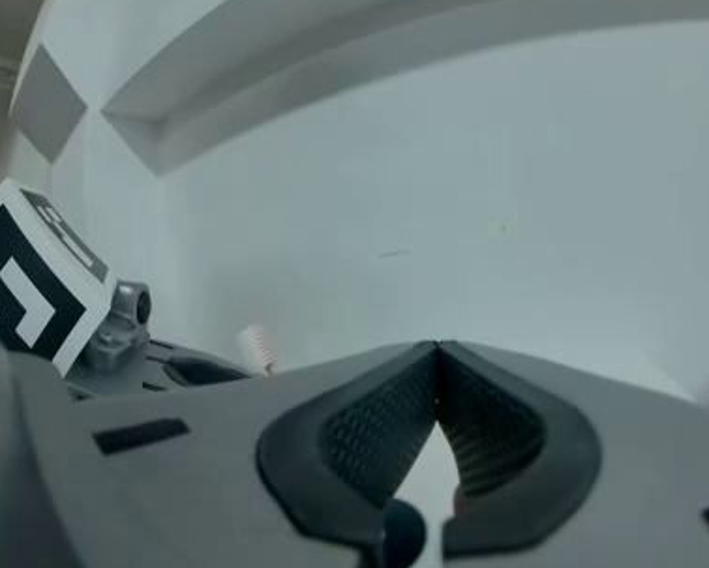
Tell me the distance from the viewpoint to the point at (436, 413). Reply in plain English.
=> From the look of it, the point at (436, 413) is 112 mm from the camera.
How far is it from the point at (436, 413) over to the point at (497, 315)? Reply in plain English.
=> The Euclidean distance from the point at (436, 413) to the point at (497, 315) measures 345 mm.
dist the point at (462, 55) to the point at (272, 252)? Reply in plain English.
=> distance from the point at (462, 55) to the point at (272, 252) is roughly 473 mm
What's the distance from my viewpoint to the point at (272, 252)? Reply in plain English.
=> The distance from the camera to the point at (272, 252) is 543 mm.
